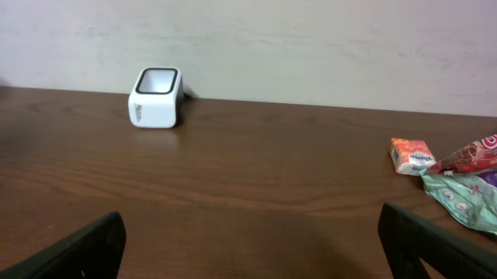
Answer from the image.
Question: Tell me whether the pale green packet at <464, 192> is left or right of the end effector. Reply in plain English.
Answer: The pale green packet at <464, 192> is positioned to the gripper's right.

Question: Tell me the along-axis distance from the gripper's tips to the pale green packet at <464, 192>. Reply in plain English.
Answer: Along the gripper's pointing direction, the pale green packet at <464, 192> lies ahead of the fingertips by 7.5 inches.

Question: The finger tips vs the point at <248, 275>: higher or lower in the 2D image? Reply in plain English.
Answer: In the 2D image, the finger tips appear higher than the point at <248, 275>.

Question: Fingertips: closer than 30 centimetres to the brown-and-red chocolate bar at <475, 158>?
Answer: no

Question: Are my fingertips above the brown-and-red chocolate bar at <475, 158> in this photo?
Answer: No.

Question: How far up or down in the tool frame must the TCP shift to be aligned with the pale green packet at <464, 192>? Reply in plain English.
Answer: The up/down offset of the pale green packet at <464, 192> from the tool axis, in gripper coordinates, is 4.9 inches down.

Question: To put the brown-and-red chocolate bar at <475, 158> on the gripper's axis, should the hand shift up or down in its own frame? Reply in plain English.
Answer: In the end effector's frame, the vertical direction toward the brown-and-red chocolate bar at <475, 158> is down.

